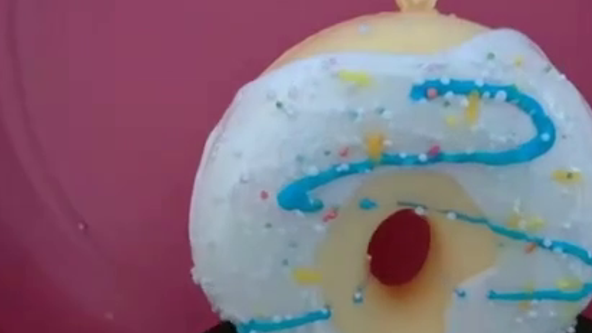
[request] Was the camera aimed too far left to have the pink plate near (58, 182) centred?
[reply] no
[request] Moving the pink plate near (58, 182) away from the photo's centre by pulling: which side is the puller on, right or left?
[reply] left
[request] Facing the lens head-on, would the white-iced donut near (404, 240) be off to your left or right?
[reply] left
